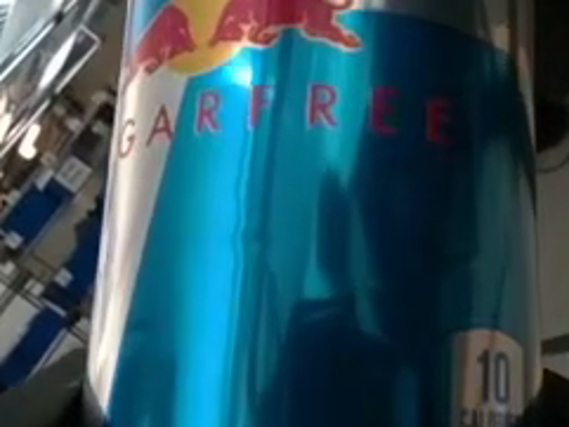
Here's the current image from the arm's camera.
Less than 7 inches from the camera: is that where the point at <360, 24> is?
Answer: Yes.
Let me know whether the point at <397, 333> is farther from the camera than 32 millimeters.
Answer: Yes.
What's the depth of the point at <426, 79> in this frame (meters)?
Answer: Roughly 0.08 meters.
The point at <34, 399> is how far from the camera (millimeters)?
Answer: Somewhere near 82 millimeters.
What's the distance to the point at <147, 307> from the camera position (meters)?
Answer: The camera is 0.08 meters from the point at <147, 307>.
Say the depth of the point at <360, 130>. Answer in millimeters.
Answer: That's 76 millimeters.
